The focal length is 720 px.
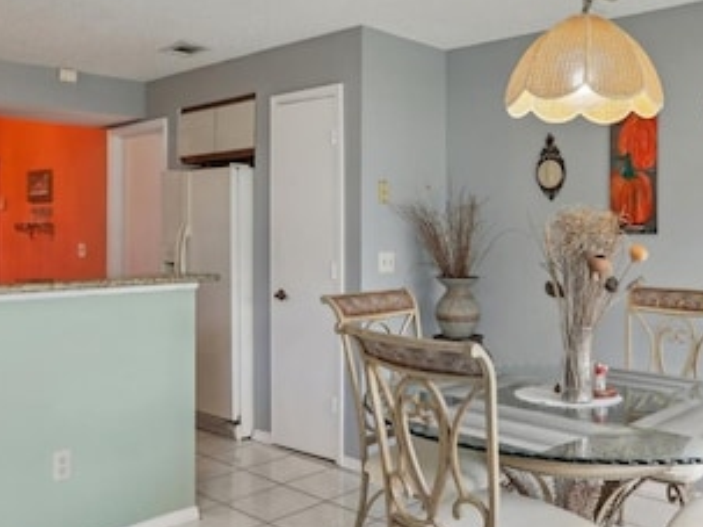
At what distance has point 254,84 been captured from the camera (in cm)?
470

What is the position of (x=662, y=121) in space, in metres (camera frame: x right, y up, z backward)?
(1.56, 0.71, -3.36)

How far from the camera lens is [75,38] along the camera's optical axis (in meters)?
4.45

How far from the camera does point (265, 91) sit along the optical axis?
15.1 ft

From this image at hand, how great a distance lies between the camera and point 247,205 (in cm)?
474

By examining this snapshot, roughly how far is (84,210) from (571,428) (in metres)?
5.30

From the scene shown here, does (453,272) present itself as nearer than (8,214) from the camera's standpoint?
Yes

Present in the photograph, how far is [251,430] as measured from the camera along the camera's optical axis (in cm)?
487

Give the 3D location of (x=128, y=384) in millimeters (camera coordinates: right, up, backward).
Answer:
(-926, -513, -3334)

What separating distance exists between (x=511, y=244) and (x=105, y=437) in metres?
2.27

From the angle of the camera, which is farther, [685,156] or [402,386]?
[685,156]

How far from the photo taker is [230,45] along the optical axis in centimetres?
452

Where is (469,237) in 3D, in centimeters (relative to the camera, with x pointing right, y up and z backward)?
(71, 15, -417)

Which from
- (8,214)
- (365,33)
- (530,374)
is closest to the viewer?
(530,374)

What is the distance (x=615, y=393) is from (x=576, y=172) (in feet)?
5.78

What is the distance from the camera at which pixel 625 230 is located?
11.6 ft

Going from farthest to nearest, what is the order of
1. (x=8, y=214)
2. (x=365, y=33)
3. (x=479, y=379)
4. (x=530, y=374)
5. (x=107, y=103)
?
(x=8, y=214) > (x=107, y=103) > (x=365, y=33) > (x=530, y=374) > (x=479, y=379)

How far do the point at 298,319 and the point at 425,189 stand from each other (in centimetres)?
109

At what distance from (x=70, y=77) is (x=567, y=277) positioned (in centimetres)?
422

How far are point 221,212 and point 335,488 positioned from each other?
74.8 inches

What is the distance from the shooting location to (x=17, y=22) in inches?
164

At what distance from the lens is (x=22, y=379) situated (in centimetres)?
305

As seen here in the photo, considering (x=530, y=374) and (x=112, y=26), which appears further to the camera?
(x=112, y=26)
